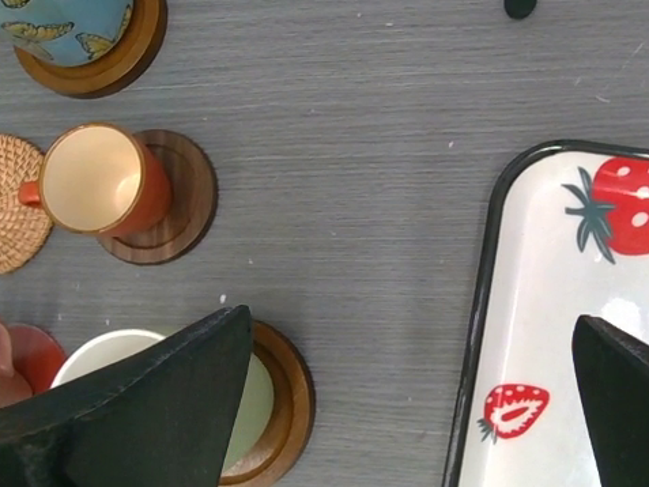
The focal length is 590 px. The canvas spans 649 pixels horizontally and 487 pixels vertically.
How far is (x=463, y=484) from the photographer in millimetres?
320

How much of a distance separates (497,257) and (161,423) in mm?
263

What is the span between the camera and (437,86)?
36.9 centimetres

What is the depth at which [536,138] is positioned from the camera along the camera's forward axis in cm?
34.6

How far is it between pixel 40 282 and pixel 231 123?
16.8cm

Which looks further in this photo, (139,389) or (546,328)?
(546,328)

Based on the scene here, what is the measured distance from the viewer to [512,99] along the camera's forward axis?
0.35 metres

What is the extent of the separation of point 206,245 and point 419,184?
0.14 meters

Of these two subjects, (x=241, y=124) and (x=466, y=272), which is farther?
(x=241, y=124)

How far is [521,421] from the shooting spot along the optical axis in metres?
0.32

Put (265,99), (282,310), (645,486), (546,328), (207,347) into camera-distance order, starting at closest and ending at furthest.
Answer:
(645,486), (207,347), (546,328), (282,310), (265,99)

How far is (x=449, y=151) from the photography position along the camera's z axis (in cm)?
36.0

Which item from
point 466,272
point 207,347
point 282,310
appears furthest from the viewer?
point 282,310

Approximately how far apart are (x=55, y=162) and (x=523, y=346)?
288 mm

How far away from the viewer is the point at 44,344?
1.365ft

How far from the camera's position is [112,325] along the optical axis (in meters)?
0.41

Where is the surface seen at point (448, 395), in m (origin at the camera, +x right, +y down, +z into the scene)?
(0.074, 0.090, 0.339)

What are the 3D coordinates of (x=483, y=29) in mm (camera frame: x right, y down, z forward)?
(102, -136, 366)

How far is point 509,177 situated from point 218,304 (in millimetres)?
198

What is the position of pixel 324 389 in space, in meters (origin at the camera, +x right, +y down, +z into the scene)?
(0.001, 0.089, 0.361)

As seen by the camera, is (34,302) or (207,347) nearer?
(207,347)

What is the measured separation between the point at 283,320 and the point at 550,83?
0.22 metres

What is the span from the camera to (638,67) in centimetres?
33.5
